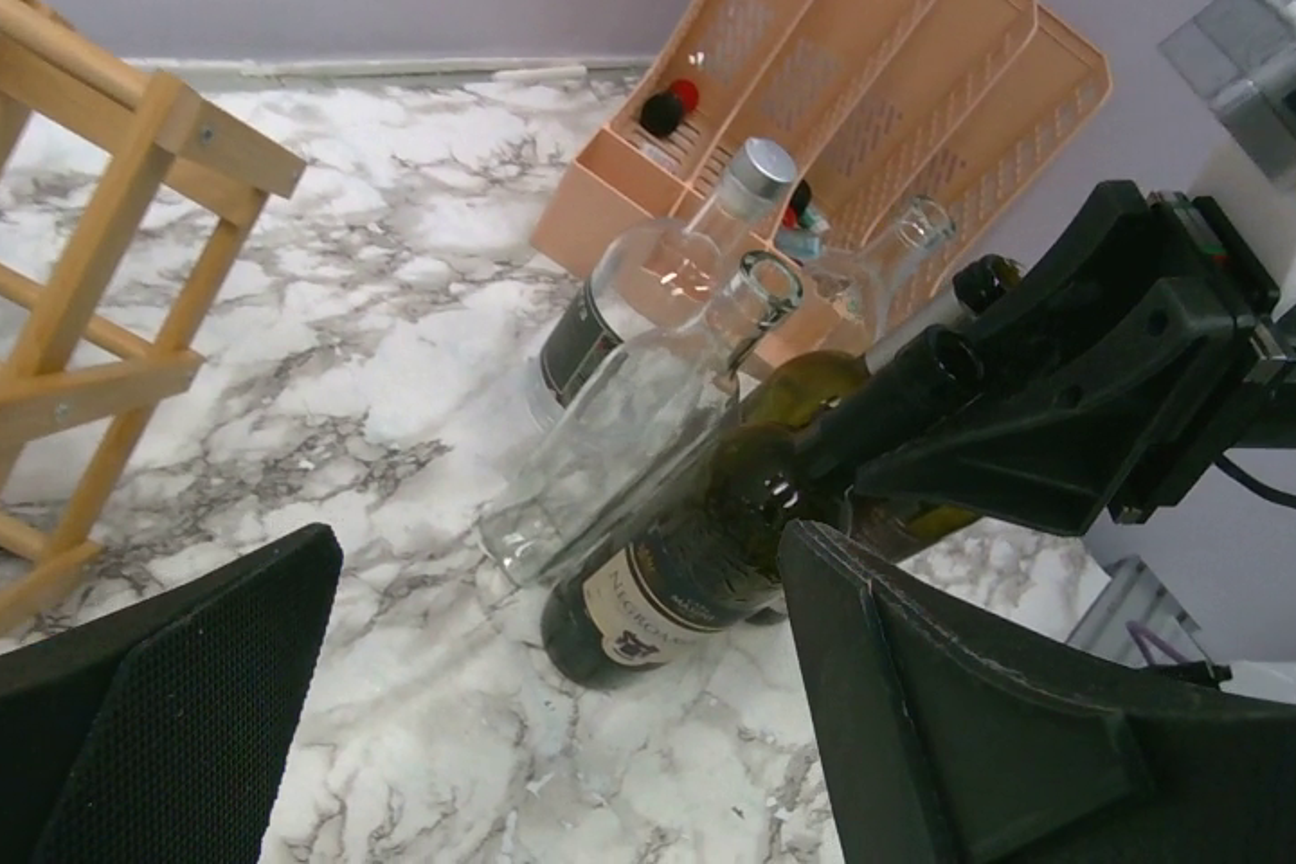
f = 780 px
1. For the silver cap near x=760, y=170 to reach the location of the small bottle near x=654, y=404, what distances along the camera's left/right, up/down and forward/back are needed? (in centimetres) Count right and down and forward as positive.
(-5.6, +11.9, -4.4)
2. Is the 2 centimetres opening of the gripper too small for the silver cap near x=760, y=170?
Yes.
